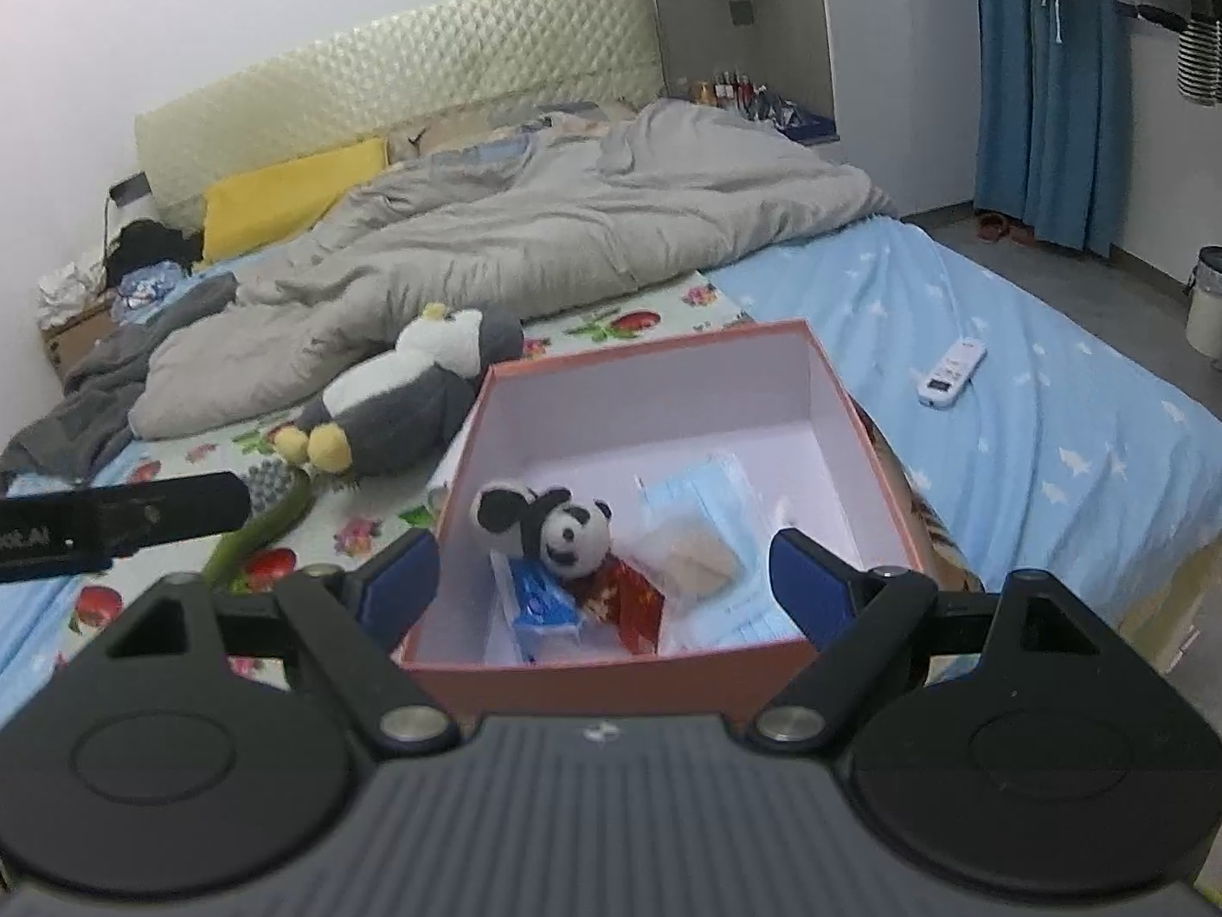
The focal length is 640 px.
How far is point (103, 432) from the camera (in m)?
0.841
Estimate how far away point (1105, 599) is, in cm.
39.8
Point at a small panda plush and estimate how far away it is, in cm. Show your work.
Pixel: (543, 527)
Opposite edges: (473, 501), (609, 550)
Size in the image = √((609 − 473)² + (550 − 501)²) = 145 px
Real size ≈ 10.1 cm
Depth = focal length × real size ÷ size in the image = 640 × 10.1 ÷ 145 = 44.6 cm
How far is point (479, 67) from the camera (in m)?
1.870
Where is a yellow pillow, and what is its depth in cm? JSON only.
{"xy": [250, 210], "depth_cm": 168.3}
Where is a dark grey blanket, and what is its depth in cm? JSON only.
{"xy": [82, 433], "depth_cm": 84.7}
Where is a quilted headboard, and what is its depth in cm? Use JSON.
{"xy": [577, 35], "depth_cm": 189.8}
